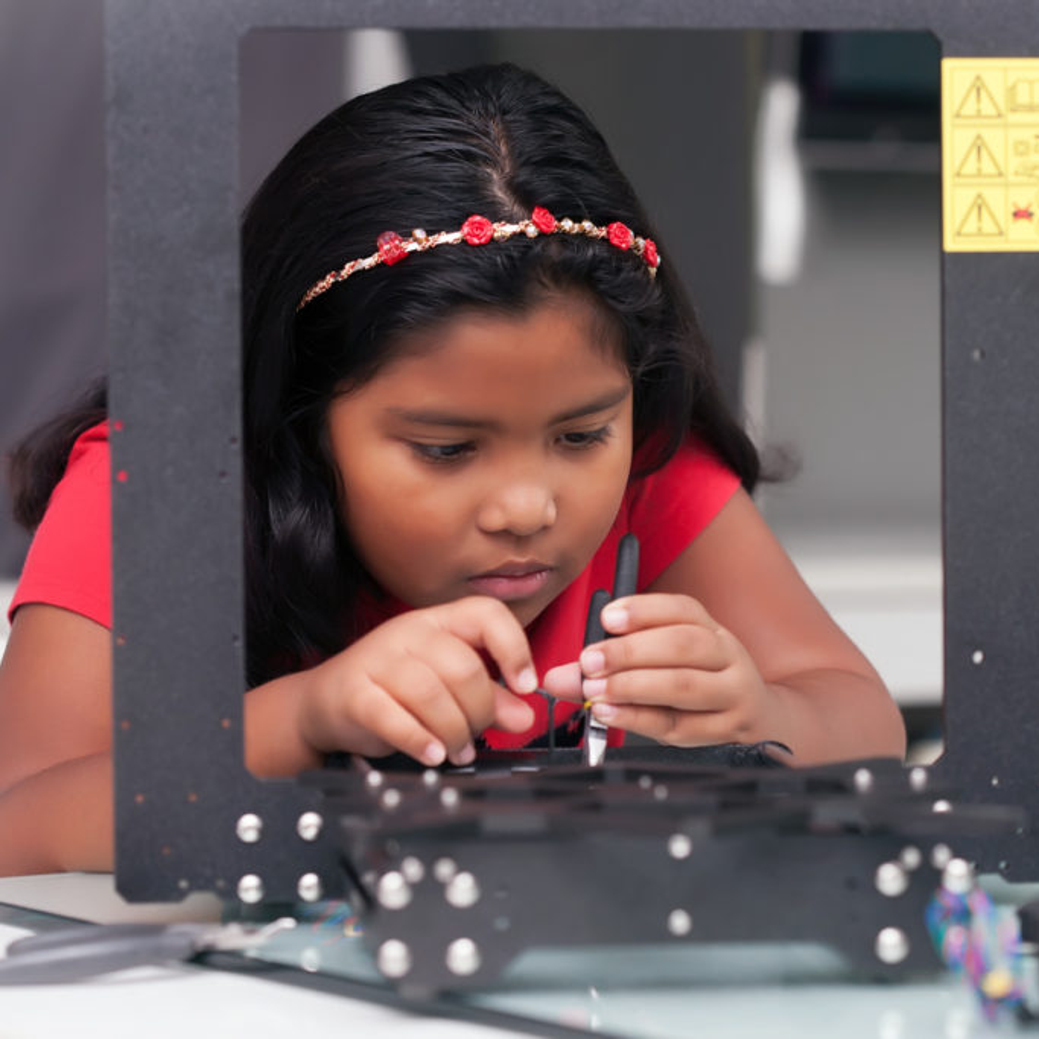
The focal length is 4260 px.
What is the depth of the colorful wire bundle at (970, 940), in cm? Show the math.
Edges: (935, 893), (1027, 1013)
Real size: about 5.4 cm
Size in pixels = sqrt((1027 - 935)^2 + (1013 - 893)^2) = 151 px
Depth = focal length * real size / size in pixels = 4260 * 5.4 / 151 = 152.3 cm
